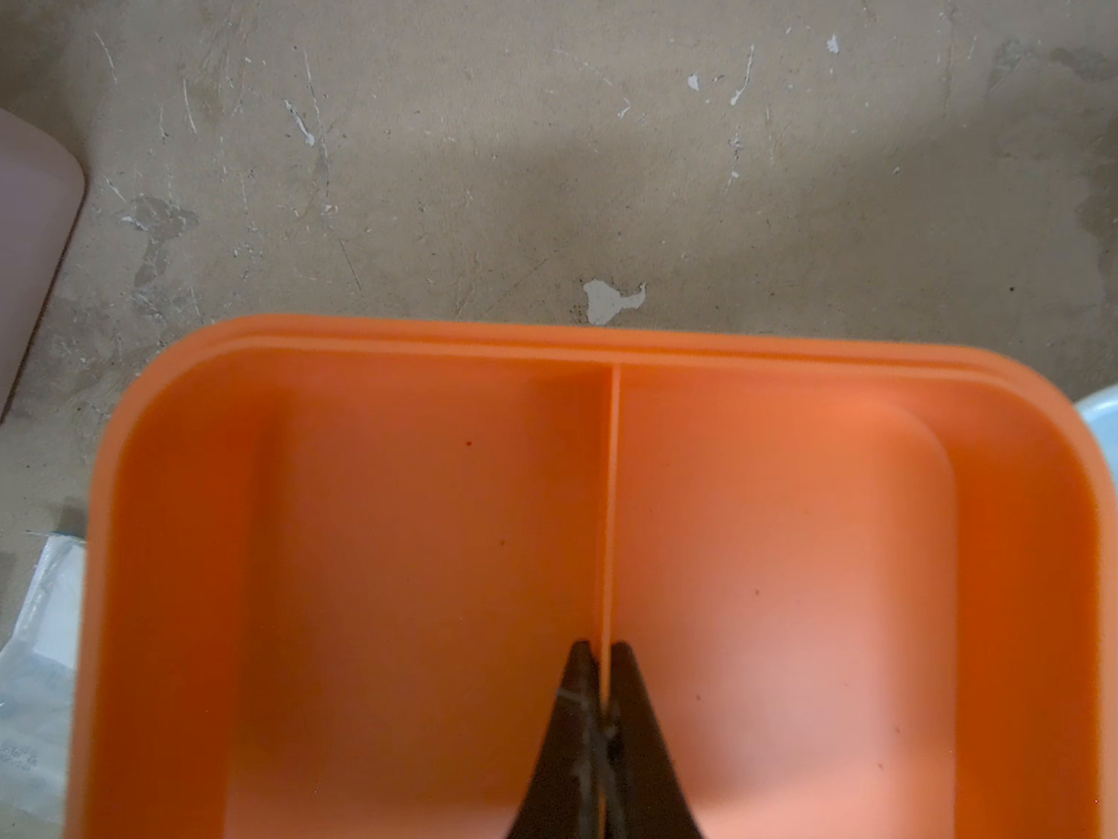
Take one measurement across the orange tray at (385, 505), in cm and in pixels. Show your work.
Actual span ≈ 16.1 cm
Edges: (87, 577), (1117, 577)
Apparent span = 1117 − 87 = 1030 px
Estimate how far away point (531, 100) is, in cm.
24.4
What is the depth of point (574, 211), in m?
0.24
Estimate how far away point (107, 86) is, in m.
0.25
